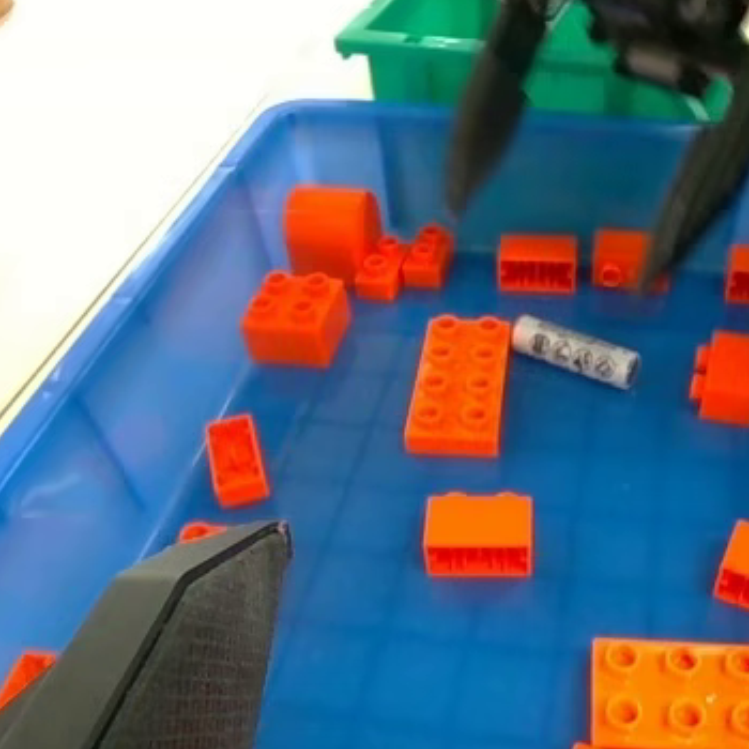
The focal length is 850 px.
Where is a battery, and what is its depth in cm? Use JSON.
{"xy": [576, 354], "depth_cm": 29.4}
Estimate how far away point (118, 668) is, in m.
0.065
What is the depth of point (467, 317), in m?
0.326
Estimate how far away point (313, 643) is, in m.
0.232
